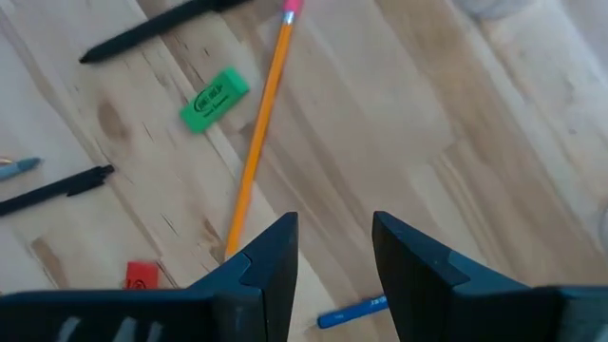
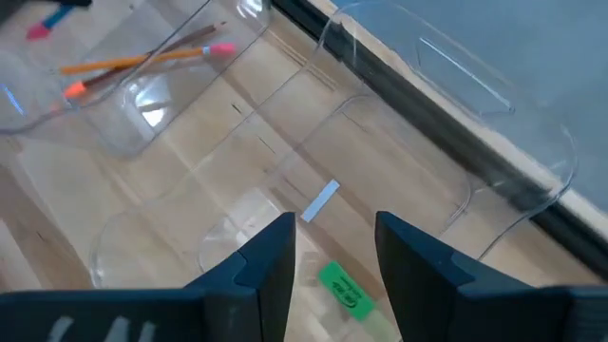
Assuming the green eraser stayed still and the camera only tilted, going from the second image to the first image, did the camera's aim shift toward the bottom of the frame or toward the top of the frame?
Toward the bottom of the frame.
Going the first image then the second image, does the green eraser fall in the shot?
Yes.
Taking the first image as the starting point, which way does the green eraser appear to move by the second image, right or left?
Right.
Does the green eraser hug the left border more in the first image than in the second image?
Yes.
